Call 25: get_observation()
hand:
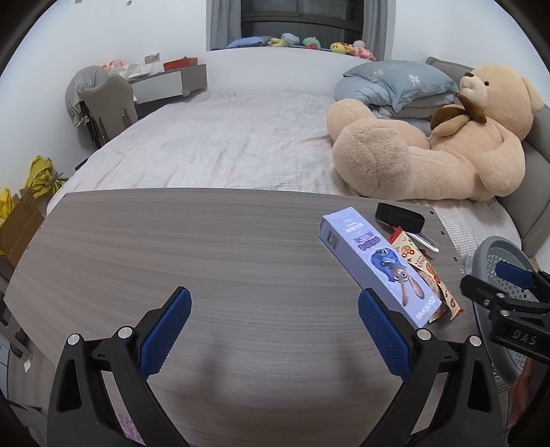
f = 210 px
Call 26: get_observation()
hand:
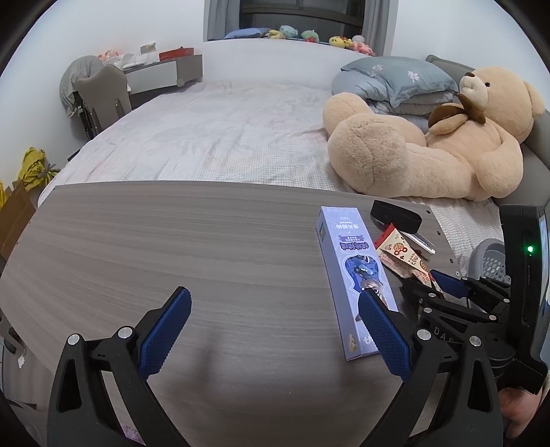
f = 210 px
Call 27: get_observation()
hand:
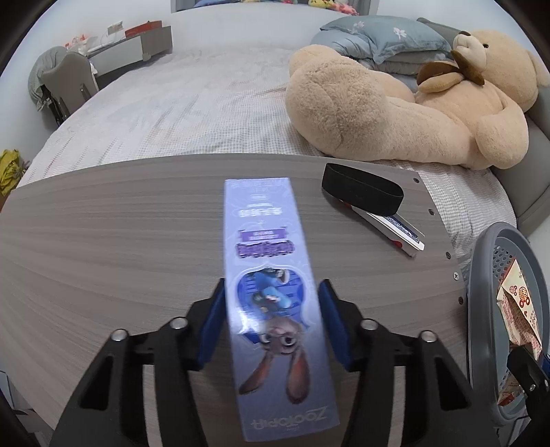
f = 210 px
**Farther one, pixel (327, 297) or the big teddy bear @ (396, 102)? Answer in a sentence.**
It would be the big teddy bear @ (396, 102).

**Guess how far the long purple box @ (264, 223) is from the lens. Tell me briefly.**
Approximately 120mm.

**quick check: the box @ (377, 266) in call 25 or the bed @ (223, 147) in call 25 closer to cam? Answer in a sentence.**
The box is closer to the camera.

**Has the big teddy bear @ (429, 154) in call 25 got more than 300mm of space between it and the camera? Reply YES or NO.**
YES

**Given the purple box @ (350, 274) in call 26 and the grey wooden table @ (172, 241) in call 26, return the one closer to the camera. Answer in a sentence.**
That's the purple box.

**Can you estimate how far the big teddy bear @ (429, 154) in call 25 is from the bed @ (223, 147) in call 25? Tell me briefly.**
Around 611mm, point to point.

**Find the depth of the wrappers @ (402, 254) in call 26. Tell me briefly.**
Around 196mm.

